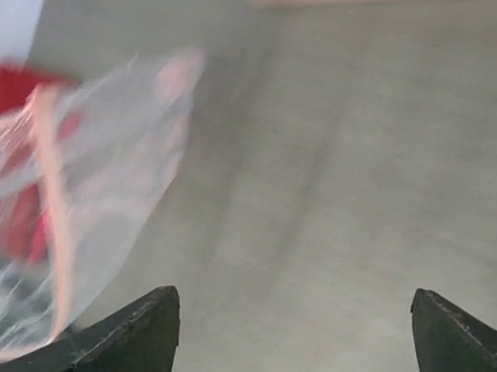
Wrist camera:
the bag at (57,184) lateral offset ... 12.8 cm left.
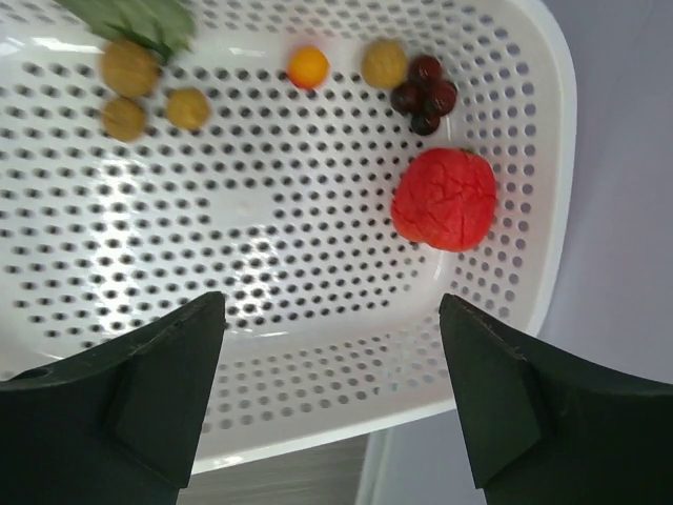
the small orange ball at (309,65) lateral offset ... 1.4 cm left.
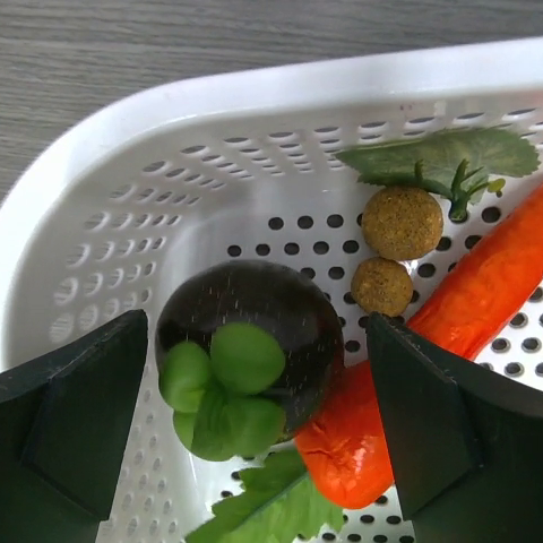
the orange carrot at (476,300) lateral offset ... 8.0 cm right.
